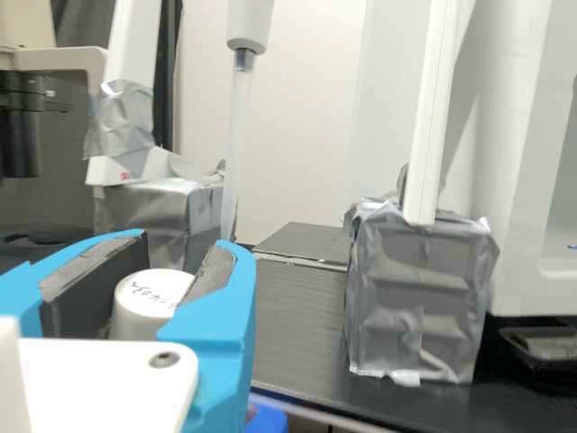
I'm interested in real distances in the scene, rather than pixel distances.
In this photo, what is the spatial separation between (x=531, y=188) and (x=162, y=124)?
3.524ft

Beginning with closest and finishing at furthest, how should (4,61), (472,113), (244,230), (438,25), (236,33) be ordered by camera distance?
(438,25) < (236,33) < (472,113) < (4,61) < (244,230)

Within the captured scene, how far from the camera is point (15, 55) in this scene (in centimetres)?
37.4

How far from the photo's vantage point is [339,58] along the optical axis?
1.039m

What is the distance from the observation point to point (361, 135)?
0.535 m

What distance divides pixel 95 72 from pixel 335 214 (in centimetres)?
81.6

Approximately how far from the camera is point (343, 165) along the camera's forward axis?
1.073 m

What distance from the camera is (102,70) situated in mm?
345

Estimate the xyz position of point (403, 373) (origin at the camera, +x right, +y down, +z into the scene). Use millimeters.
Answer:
(79, 112, 282)

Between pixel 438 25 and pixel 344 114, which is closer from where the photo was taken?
pixel 438 25

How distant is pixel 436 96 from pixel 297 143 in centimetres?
84.8

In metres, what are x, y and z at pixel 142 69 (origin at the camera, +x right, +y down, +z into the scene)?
(-0.136, -0.134, 0.362)

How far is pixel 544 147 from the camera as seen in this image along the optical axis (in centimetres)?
28.1

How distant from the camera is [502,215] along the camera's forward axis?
29.3 centimetres

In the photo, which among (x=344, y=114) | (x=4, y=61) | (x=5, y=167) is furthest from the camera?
(x=344, y=114)

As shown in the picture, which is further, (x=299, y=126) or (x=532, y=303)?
(x=299, y=126)

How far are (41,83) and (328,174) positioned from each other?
2.498 ft

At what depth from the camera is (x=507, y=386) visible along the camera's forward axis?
0.280m

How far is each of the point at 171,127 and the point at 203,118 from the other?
0.098 metres

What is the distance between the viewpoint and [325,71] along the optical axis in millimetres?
1053

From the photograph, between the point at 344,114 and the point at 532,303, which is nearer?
the point at 532,303

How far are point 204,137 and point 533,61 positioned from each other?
3.418 feet

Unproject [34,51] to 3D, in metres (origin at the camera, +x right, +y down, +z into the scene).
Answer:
(-0.238, -0.152, 0.368)
